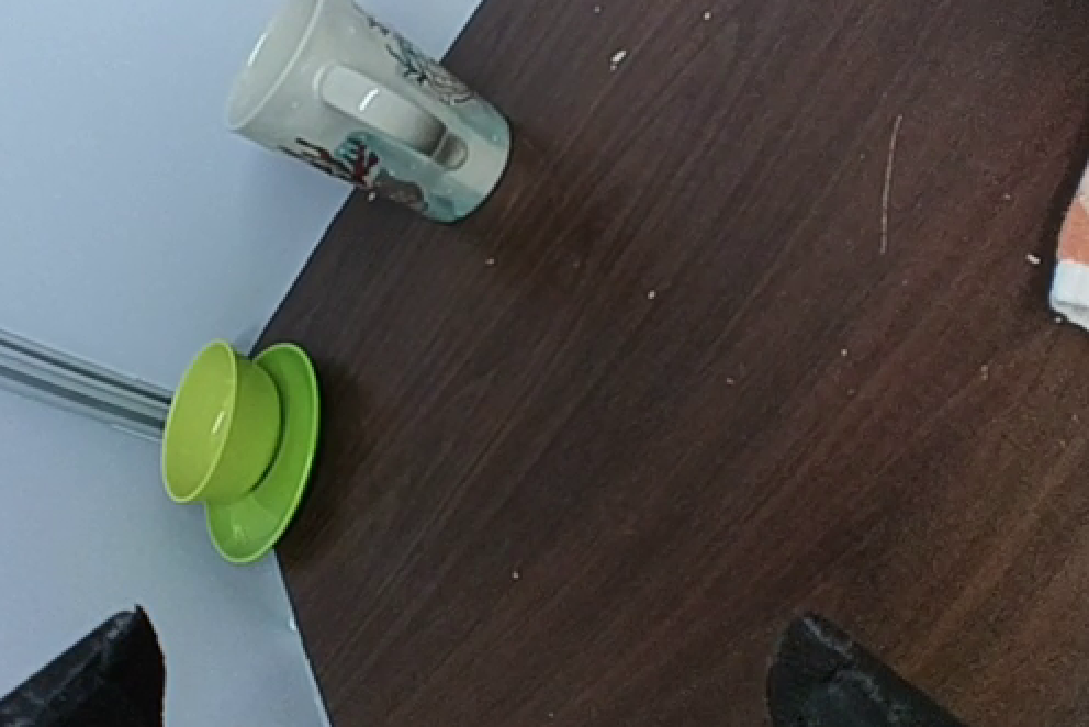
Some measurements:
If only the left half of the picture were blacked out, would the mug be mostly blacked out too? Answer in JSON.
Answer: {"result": "yes"}
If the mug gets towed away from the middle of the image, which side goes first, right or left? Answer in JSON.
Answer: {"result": "left"}
